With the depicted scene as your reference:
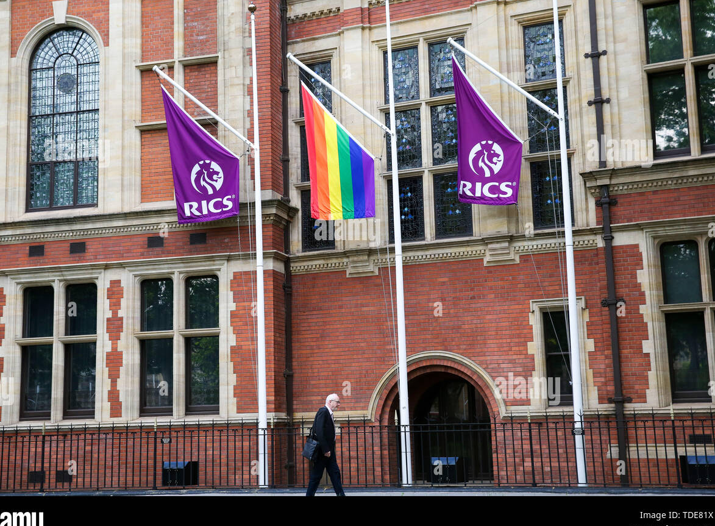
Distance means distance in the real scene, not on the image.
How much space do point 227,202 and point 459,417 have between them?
22.3ft

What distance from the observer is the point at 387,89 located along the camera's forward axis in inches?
742

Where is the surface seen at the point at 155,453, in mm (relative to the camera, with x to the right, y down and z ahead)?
(-3984, 3744, 16330)

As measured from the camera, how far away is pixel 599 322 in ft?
53.1

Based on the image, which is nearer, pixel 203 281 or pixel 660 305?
pixel 660 305

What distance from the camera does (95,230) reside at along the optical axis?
62.1 feet

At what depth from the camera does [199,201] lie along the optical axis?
17829 mm

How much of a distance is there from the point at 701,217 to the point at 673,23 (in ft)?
13.3

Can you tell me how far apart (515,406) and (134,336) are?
27.6 feet

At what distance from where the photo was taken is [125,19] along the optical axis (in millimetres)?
19502

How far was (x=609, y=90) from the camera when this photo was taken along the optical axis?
1662 cm

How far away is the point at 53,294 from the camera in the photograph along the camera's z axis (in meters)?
19.4

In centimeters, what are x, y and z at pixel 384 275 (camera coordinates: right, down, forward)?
(59, 26, 1804)

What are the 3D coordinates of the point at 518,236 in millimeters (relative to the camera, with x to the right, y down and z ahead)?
(3294, -537, 17054)

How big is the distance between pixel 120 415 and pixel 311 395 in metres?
4.21

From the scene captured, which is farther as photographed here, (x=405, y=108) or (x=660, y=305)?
(x=405, y=108)

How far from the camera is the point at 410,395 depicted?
17.9 m

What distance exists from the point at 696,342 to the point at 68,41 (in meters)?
15.7

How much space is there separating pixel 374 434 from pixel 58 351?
24.5 feet

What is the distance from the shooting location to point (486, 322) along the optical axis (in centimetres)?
1709
